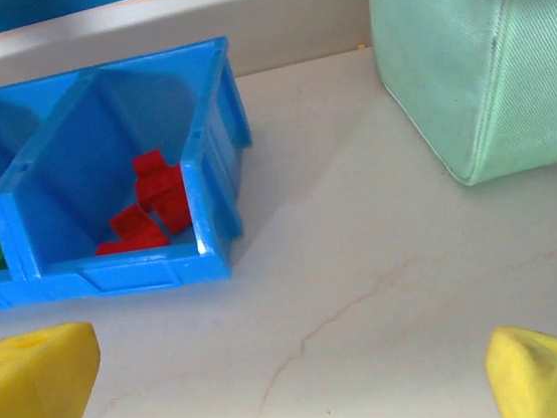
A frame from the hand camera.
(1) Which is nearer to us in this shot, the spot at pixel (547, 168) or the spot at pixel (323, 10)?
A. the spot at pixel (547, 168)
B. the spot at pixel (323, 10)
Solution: A
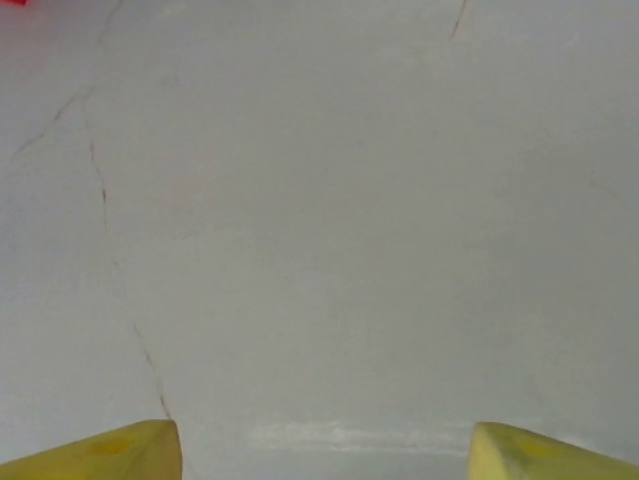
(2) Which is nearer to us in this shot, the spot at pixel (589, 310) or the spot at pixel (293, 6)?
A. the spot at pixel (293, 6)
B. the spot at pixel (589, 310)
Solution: B
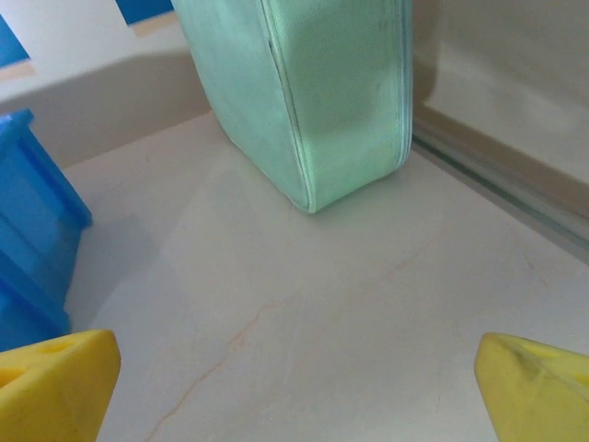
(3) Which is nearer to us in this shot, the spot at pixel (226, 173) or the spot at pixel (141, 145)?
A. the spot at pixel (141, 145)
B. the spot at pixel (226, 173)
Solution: B
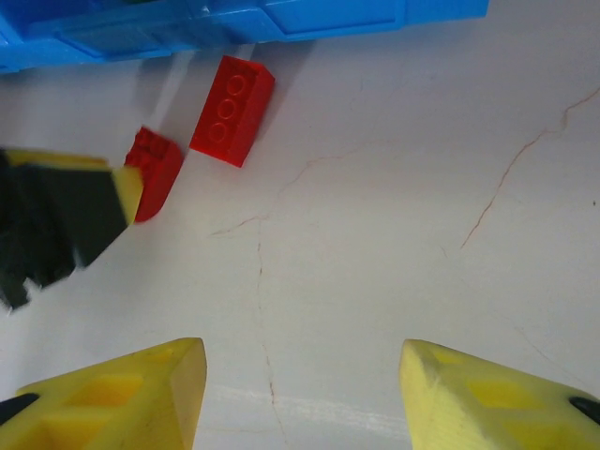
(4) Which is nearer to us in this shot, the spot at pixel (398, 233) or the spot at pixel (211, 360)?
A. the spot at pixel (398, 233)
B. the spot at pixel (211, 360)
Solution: A
